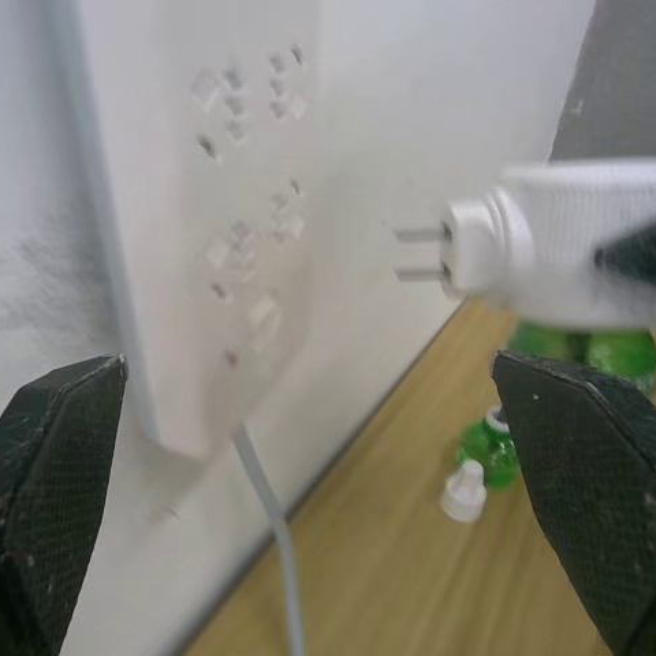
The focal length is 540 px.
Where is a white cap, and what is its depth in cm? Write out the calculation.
Position in the image: (463, 492)
Edges: (455, 521), (475, 461)
Span in pixels = √((475 − 455)² + (521 − 461)²) = 63 px
True span ≈ 4.2 cm
Depth = focal length × true span / span in pixels = 540 × 4.2 / 63 = 36.0 cm
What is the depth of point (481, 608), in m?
0.300
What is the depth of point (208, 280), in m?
0.152
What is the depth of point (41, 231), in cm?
13.4
